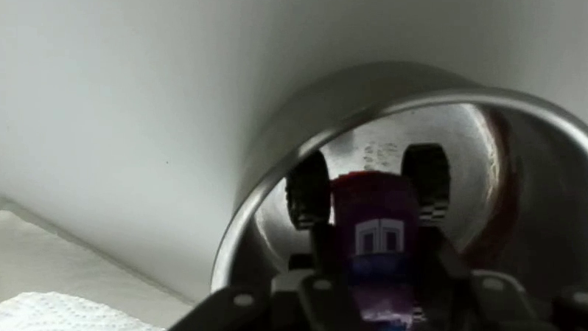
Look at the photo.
- the toy car at column 376, row 214 z distance from camera (inches): 6.1
- spatial distance the toy car at column 376, row 214 to pixel column 438, row 324 (inches): 1.4
- nearer the camera, pixel column 120, row 223 or pixel column 175, row 39: pixel column 175, row 39
- excess range of pixel column 367, row 138 relative to pixel column 264, row 0 (inches): 1.4
- pixel column 120, row 223–pixel column 175, row 39 distance (inches): 3.8
- pixel column 438, row 324 distance from lens (inches): 5.8
- pixel column 438, row 59 depth (inches): 9.5
- distance between pixel column 367, row 138 and pixel column 264, row 0 (inches): 3.1
